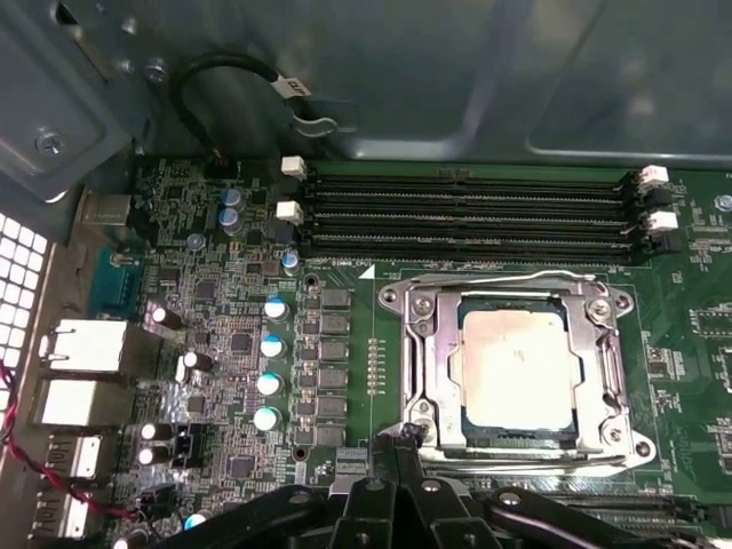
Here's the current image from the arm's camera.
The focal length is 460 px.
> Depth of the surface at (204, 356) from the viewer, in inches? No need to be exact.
7
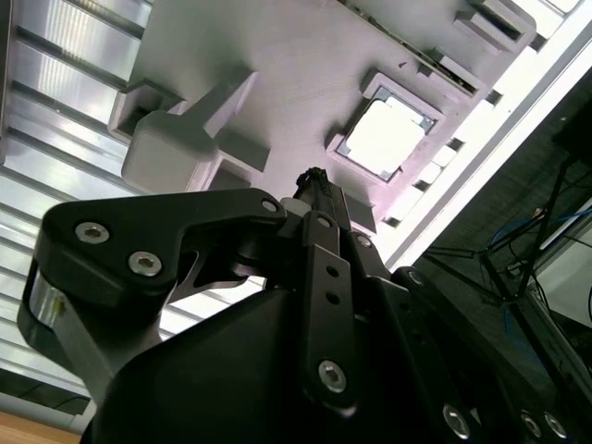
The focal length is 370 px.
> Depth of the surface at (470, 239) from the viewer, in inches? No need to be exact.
52
